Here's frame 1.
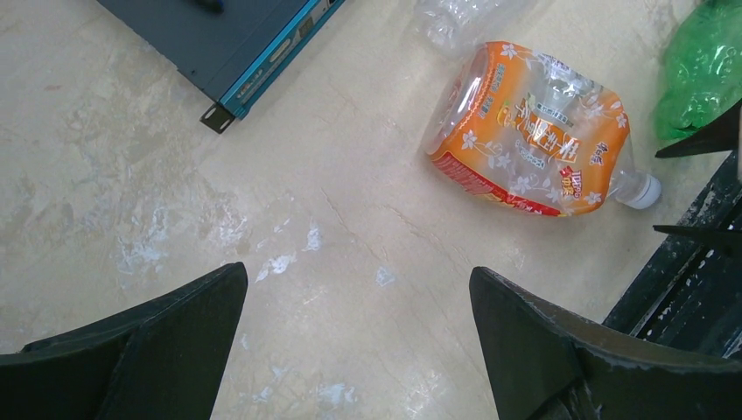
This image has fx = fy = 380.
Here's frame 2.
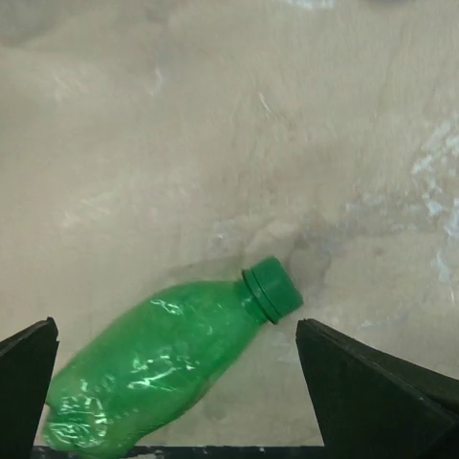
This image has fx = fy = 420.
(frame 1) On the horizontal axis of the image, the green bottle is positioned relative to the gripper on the right.
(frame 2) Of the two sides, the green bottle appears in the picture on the left.
